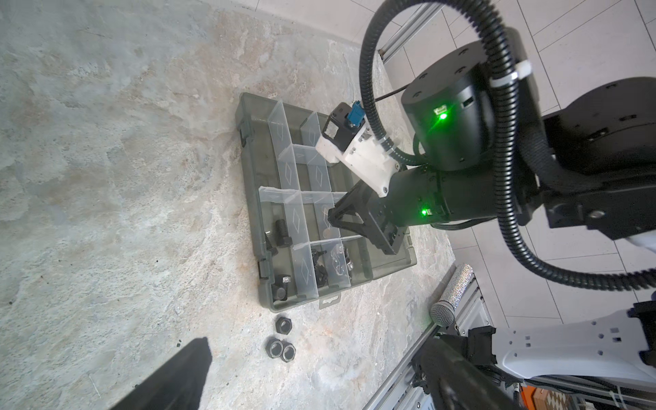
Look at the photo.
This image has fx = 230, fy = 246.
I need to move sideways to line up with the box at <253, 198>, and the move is 8.7 cm left.
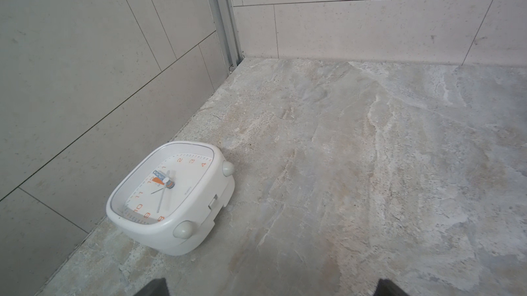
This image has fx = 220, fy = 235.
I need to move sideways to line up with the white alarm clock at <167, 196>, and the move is 8.5 cm left.
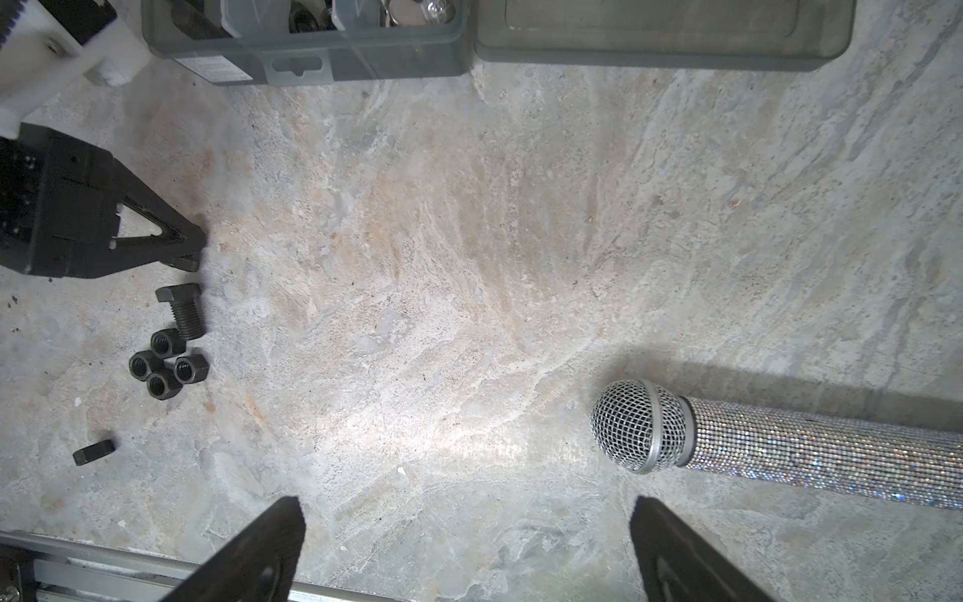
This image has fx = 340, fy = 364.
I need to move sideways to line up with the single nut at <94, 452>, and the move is 31.3 cm left.
